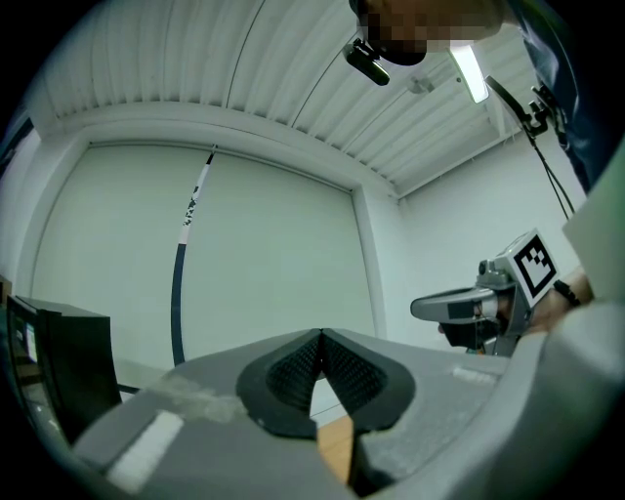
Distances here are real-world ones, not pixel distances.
The spot at x=225, y=163 and the spot at x=382, y=278 sit about 6.5 feet from each other.
In the real scene, the spot at x=388, y=150 and the spot at x=270, y=238 are separated by 5.5 feet, point to point.
Looking through the camera, the spot at x=381, y=274 is about 4.8 feet away.
Out of the spot at x=225, y=163 and the spot at x=444, y=261, closest to the camera is the spot at x=225, y=163.
The z-distance from the camera to the spot at x=270, y=238 is 4.0 feet.
